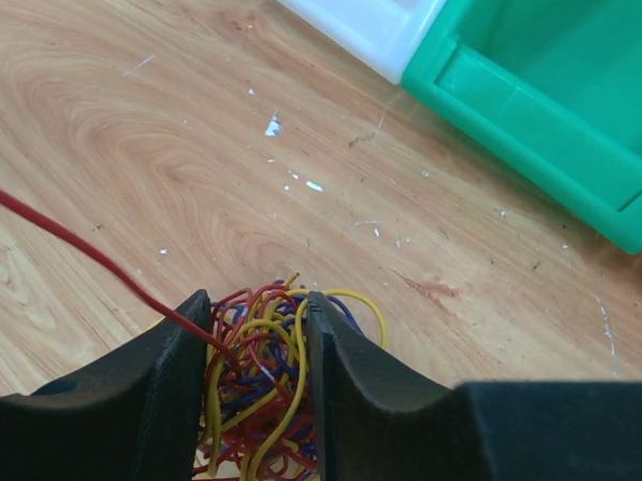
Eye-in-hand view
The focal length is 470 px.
Camera distance of point (x=134, y=69), in m? No need to be exact. Tell me briefly.
That's 0.26 metres.
In this picture, how far from the camera is point (x=243, y=352), in m? No need to be exact. Tell me briefly.
It's about 0.14 metres away.
Give me the range from the camera to point (x=217, y=397). Measure in m. No need to be exact. Tell me briefly.
Somewhere near 0.13 metres.
What is the distance between the camera and point (x=322, y=412), in m? No need to be exact. Tell me briefly.
Close to 0.10 metres.
